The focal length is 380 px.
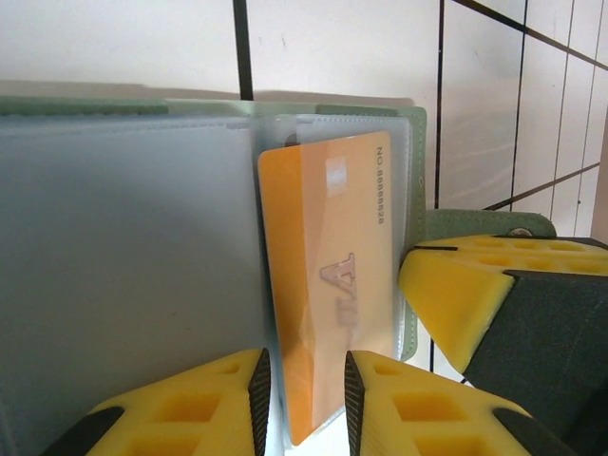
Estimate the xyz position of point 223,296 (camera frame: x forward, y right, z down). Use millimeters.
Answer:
(90, -19, 16)

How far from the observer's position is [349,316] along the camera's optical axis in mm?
119

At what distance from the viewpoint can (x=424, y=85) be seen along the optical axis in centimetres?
14.9

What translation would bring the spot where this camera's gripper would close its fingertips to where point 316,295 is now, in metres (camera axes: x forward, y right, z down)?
(0.012, 0.003, -0.016)

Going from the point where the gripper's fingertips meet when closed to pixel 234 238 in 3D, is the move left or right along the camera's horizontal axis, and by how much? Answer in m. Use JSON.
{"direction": "left", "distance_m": 0.018}

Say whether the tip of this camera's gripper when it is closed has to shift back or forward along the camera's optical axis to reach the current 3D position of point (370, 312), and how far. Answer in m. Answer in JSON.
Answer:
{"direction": "forward", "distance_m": 0.035}

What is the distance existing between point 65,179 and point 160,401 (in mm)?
43

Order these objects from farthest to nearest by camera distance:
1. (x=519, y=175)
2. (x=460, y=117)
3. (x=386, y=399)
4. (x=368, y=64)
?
(x=519, y=175)
(x=460, y=117)
(x=368, y=64)
(x=386, y=399)

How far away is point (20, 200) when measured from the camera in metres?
0.06

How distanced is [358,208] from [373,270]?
2.4cm

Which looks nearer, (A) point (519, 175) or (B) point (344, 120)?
(B) point (344, 120)

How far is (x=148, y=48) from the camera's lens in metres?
0.08

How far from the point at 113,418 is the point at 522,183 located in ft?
0.87

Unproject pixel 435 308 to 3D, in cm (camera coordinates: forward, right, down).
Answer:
(12.4, 4.4, 2.6)

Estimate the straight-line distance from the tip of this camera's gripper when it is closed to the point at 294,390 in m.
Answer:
0.02

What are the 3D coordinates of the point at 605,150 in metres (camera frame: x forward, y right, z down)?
(0.435, 0.355, -0.093)

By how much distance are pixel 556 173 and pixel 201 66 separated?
0.32m

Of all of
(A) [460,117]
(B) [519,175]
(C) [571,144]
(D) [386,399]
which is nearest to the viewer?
(D) [386,399]

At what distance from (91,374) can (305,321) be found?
53mm

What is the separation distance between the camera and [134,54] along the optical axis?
2.92 inches

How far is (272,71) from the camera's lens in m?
0.10

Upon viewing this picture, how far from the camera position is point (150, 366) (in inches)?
3.13

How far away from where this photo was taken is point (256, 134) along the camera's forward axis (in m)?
0.09

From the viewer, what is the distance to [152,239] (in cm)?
7.6

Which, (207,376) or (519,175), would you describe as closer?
(207,376)

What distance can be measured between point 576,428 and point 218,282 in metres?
0.11
